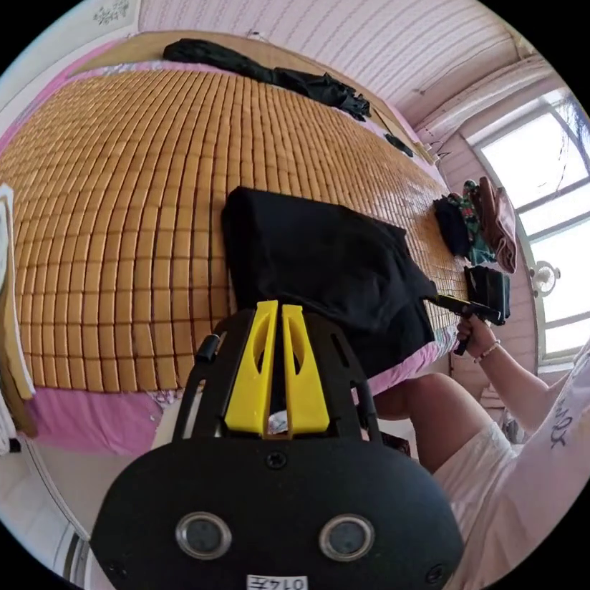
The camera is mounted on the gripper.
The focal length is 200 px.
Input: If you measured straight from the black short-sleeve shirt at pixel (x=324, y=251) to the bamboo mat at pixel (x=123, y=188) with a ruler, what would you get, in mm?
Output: About 372 millimeters, straight-line.
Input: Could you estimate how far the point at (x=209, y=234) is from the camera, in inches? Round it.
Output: Depth: 11 inches.
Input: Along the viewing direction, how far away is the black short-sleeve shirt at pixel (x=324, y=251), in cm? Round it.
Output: About 36 centimeters.
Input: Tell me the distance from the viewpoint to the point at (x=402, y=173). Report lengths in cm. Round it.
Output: That's 76 centimeters.
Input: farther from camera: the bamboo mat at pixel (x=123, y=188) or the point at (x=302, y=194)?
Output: The point at (x=302, y=194) is further.
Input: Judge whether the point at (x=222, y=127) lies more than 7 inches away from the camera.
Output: yep
